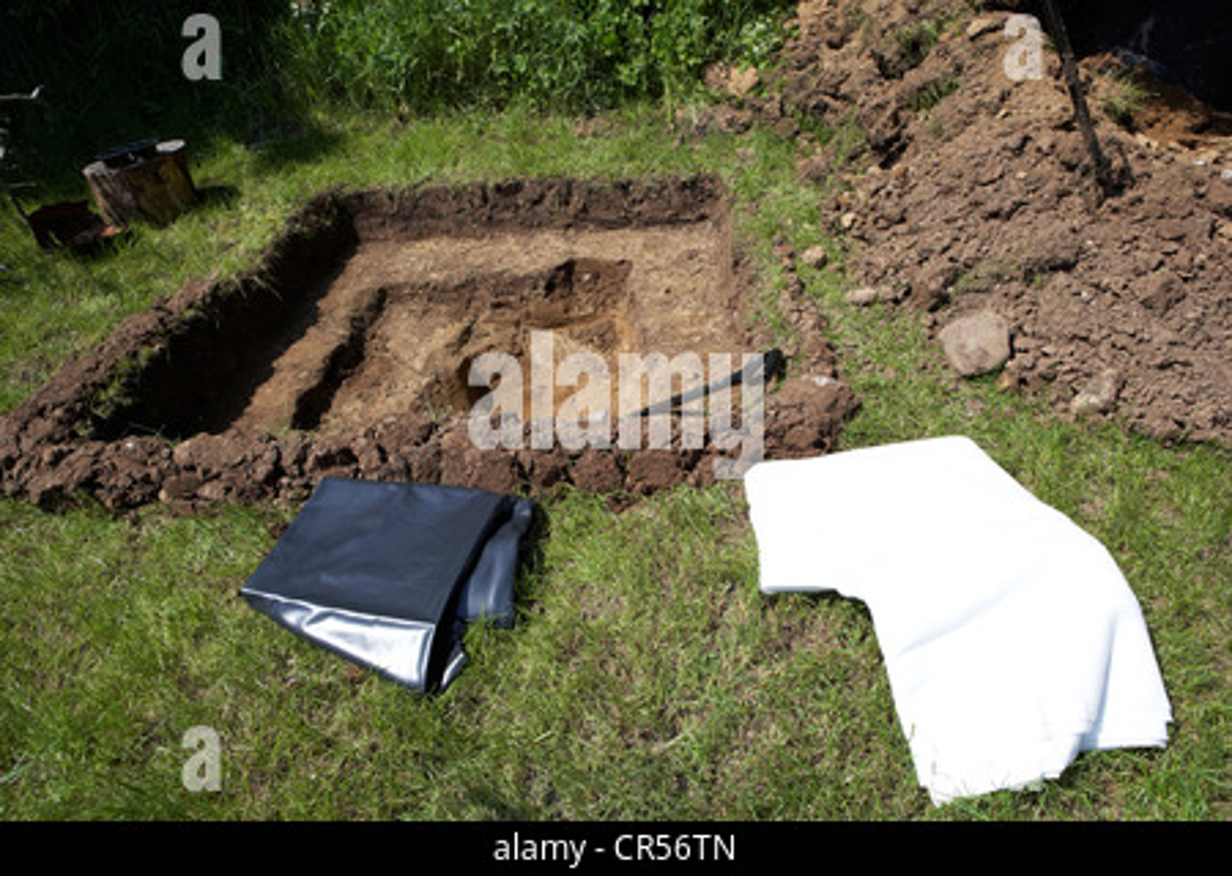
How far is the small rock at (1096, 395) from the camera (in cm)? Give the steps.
Edges: (1118, 370), (1076, 415)
Real size: about 24.3 cm
Size in pixels = sqrt((1118 - 1076)^2 + (415 - 370)^2) = 62 px
Focal length: about 660 px
Depth = focal length * real size / size in pixels = 660 * 24.3 / 62 = 258.7 cm
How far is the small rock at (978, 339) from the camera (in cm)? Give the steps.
Edges: (937, 340), (1011, 340)
Real size: about 32.0 cm
Size in pixels = 1011 - 937 = 74 px
Depth = focal length * real size / size in pixels = 660 * 32.0 / 74 = 285.4 cm
